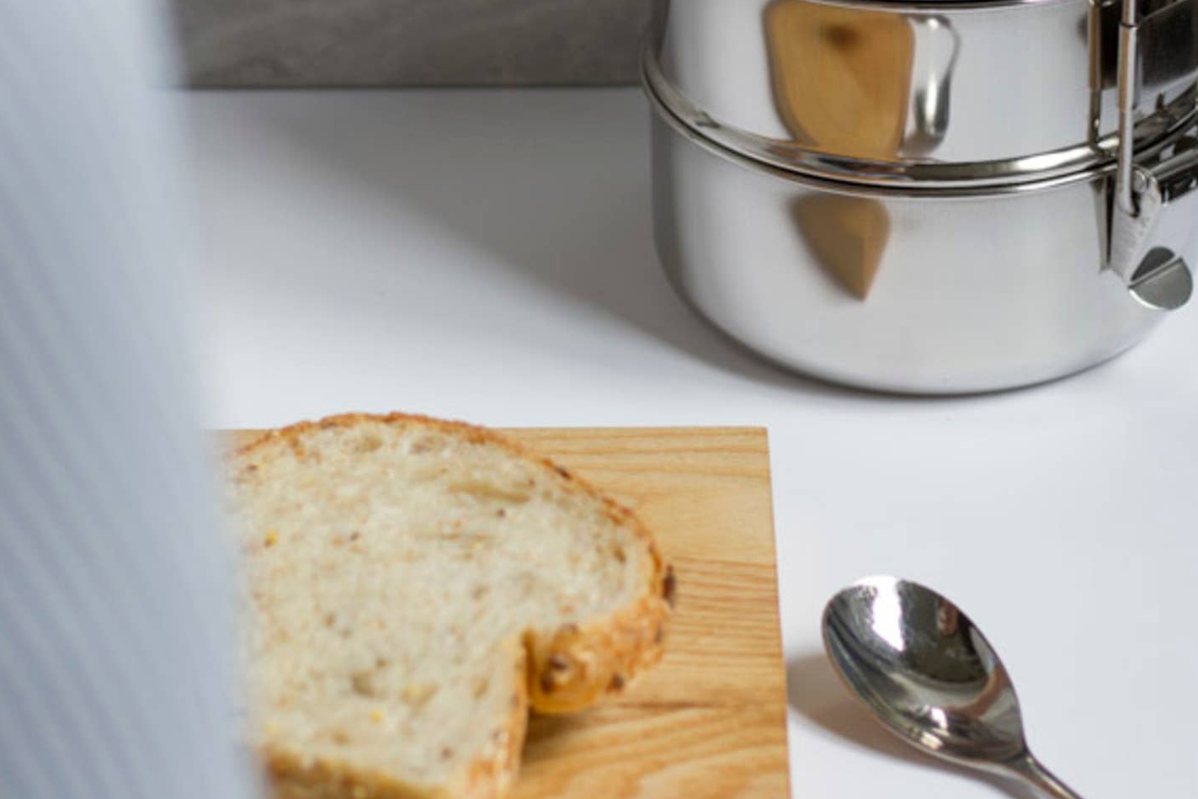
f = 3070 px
Q1. distance camera the slice of bread at 423,621
Roughly is fine.
A1. Looks like 63 cm.

Q2. What would the bottom tier container at 905,271 measure tip to tip? Roughly is fine.
A2. It's 12 cm long.

Q3. What depth does the camera see the bottom tier container at 905,271 at? Roughly is fine.
A3. That's 70 cm.

